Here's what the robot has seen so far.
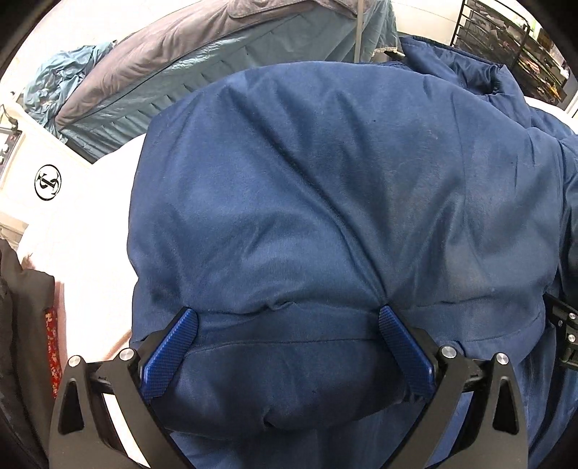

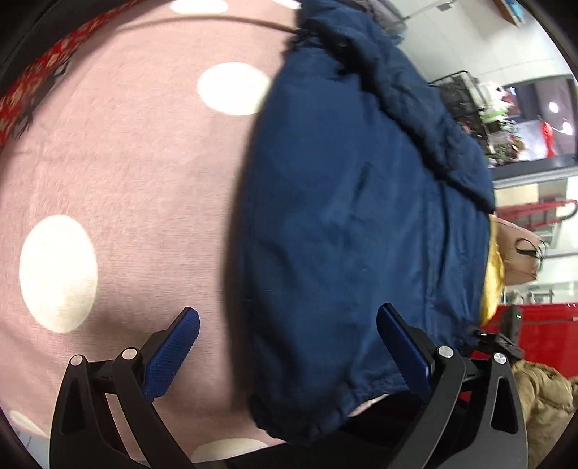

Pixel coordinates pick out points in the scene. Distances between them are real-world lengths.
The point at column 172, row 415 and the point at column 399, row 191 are 304 mm apart.
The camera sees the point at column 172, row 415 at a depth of 103 mm.
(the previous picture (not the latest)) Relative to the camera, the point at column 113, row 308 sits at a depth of 142 mm.
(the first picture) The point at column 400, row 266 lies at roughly 98 mm from the camera.
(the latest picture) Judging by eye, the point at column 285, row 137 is 142 mm from the camera.
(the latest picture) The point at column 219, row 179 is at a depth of 141 mm.
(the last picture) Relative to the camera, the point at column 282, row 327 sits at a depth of 122 mm.
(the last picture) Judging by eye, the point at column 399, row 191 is 233 mm from the camera.
